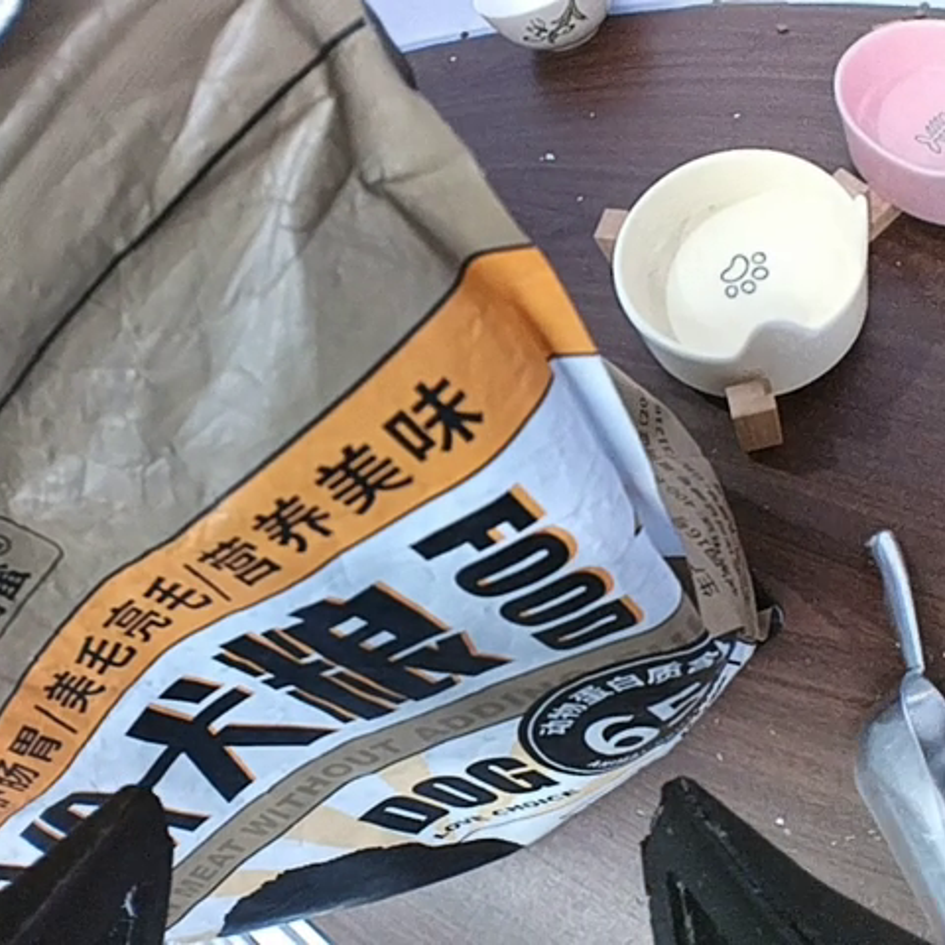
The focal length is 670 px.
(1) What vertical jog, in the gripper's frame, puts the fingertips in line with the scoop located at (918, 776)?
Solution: The TCP, moving up or down in the gripper's own frame to center on the scoop located at (918, 776), needs to go 0.087 m down.
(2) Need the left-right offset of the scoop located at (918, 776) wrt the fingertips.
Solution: The left/right displacement of the scoop located at (918, 776) relative to the tool tip is 0.190 m to the right.
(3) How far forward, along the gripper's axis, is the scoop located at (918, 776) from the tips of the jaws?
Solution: The approach depth from the fingertips to the scoop located at (918, 776) is about 0.053 m.
